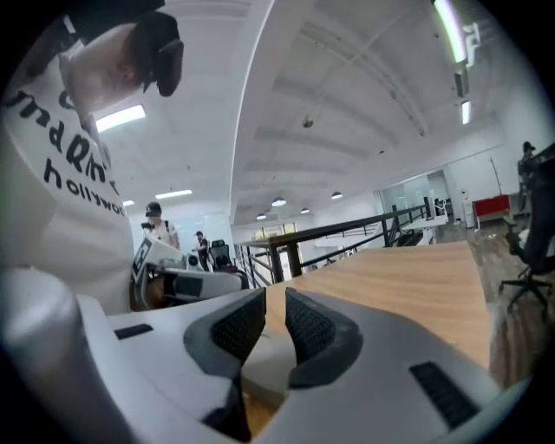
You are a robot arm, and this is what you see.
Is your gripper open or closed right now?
Open, slightly
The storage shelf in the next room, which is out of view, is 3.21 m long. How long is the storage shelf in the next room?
3.21 m
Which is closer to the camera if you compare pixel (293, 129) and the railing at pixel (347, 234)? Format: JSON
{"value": "pixel (293, 129)"}
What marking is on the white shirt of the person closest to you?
Black lettering
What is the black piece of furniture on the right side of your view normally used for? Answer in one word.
Sitting
